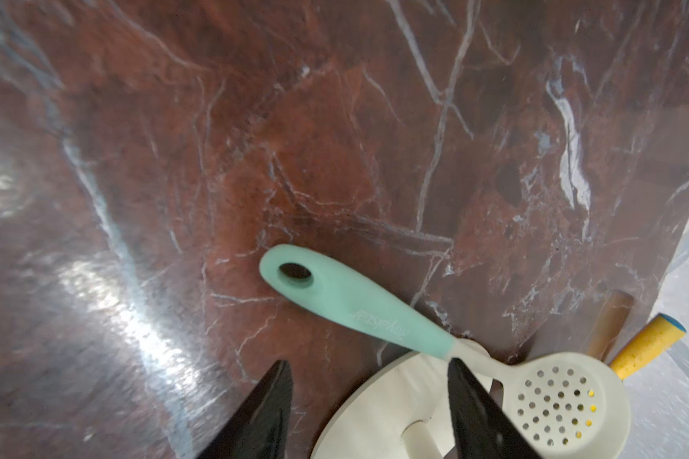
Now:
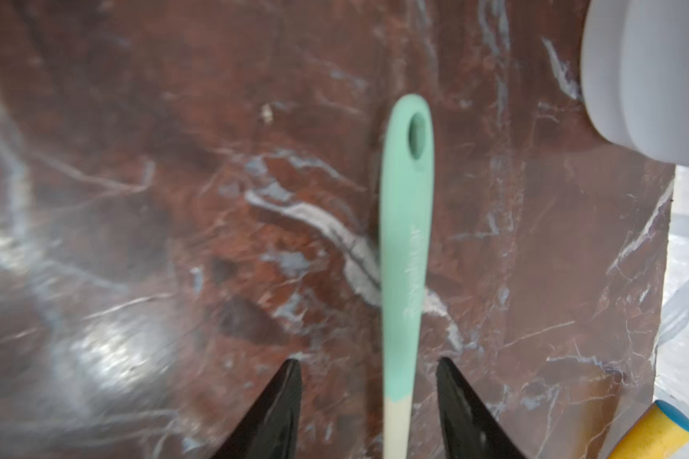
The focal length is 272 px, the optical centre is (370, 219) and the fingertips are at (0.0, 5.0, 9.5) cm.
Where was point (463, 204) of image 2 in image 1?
[627, 125]
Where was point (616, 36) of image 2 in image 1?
out of view
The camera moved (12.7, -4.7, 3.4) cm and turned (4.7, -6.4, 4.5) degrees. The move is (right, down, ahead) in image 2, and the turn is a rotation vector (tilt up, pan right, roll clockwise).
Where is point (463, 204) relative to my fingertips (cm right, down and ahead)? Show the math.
Same point in image 1: (627, 125)
Lens distortion: small
With the camera's turn undone = (627, 125) rotated by (-4.7, 6.4, -4.5) degrees = (674, 117)
Shift in x = 674 - 463 = 211 px
Pixels from centre = 674 - 370 = 304 px
Depth = (focal length * move right - pixels from centre * move ahead) / shift = (272 * 12.7 - 304 * 3.4) / 211 = (3454.4 - 1033.6) / 211 = 2420.8 / 211 = 11.5 cm
Right of the camera = (x - centre x) * depth / focal length = (463 - 370) * 11.5 / 272 = 3.9 cm
Down from the camera = (y - centre y) * depth / focal length = (204 - 219) * 11.5 / 272 = -0.6 cm
From the fingertips = (right, down, depth) - fingertips = (3.9, -0.6, 11.5) - (0.0, 5.0, 9.5) = (3.9, -5.6, 2.0) cm
Would the fingertips close on that exact spot? no
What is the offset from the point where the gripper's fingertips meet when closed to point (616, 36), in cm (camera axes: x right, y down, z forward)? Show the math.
Same point in image 1: out of view, so can't triangulate
Depth: about 9.7 cm
Right of the camera: about 8.8 cm
Down from the camera: about -6.1 cm
From the fingertips = (right, down, depth) - fingertips = (8.8, -6.1, 9.7) - (0.0, 5.0, 9.5) = (8.8, -11.1, 0.2) cm
Would the fingertips close on that exact spot? no
